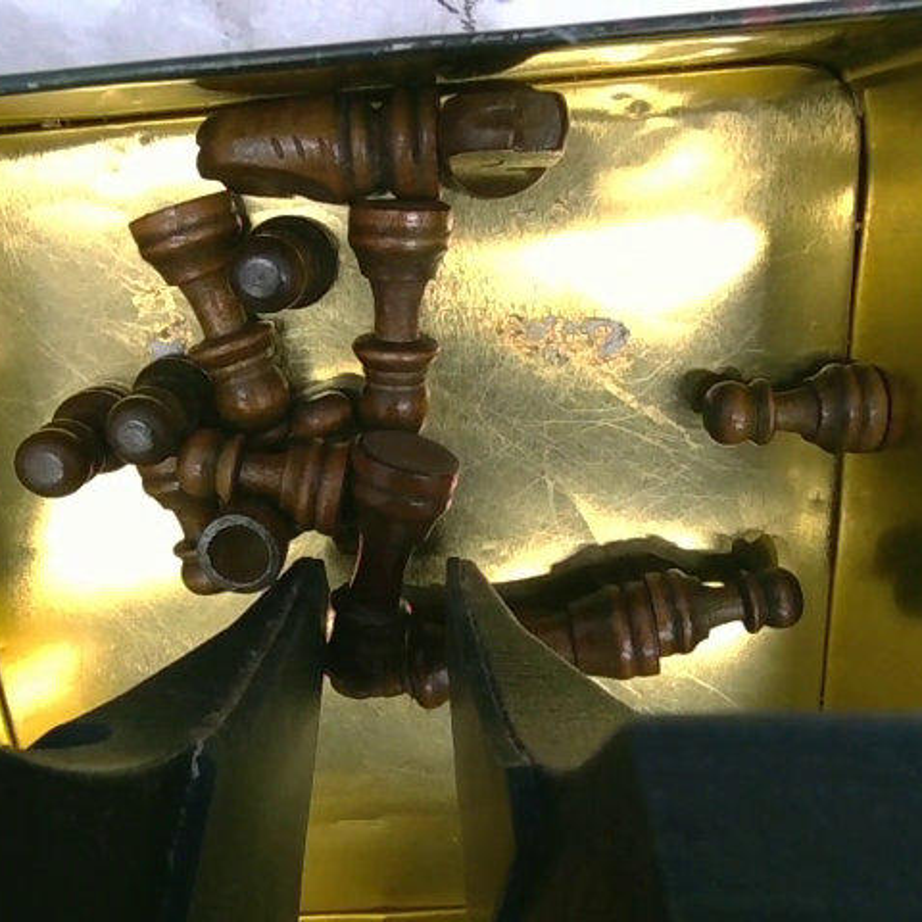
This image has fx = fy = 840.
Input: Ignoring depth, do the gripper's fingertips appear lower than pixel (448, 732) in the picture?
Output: No.
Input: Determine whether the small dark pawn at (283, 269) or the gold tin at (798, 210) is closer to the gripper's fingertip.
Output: The small dark pawn.
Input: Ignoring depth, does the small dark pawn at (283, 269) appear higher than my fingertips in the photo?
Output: Yes.
